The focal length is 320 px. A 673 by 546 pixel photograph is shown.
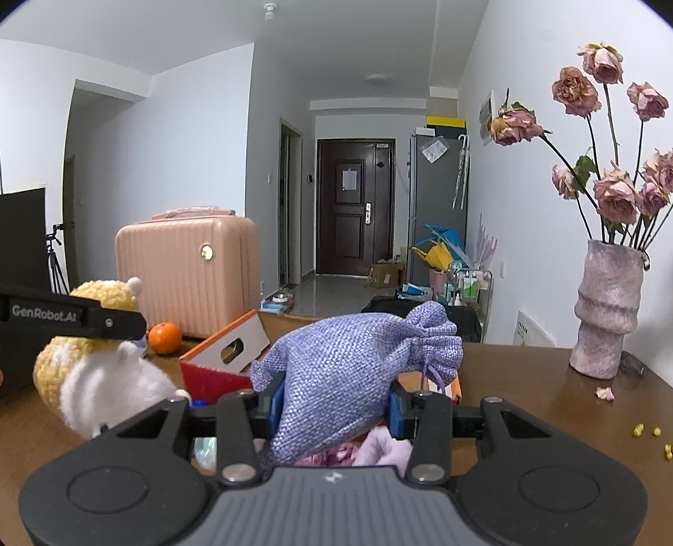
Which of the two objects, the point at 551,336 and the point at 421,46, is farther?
the point at 421,46

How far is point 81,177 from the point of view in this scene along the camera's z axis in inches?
122.42

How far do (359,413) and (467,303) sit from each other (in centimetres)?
208.3

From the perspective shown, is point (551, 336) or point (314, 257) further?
point (314, 257)

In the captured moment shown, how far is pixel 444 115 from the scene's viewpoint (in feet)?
10.744

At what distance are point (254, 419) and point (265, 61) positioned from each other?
11.645ft

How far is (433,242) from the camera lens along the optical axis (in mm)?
2696

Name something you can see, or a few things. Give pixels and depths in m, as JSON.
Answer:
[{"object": "lilac woven drawstring pouch", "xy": [356, 362], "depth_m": 0.113}]

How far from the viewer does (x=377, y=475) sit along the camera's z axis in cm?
5.2

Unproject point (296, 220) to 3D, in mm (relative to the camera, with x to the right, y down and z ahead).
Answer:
(-510, -671, 4062)

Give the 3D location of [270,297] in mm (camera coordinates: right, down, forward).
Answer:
(-680, 246, 3284)

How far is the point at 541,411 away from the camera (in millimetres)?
352

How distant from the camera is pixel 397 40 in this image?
7.874 feet

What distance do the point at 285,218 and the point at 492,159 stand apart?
260.3 centimetres

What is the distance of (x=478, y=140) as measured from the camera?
2280mm

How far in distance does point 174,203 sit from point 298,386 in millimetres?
3305

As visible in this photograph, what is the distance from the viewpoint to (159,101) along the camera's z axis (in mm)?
2727

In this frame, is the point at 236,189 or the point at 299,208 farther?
the point at 299,208
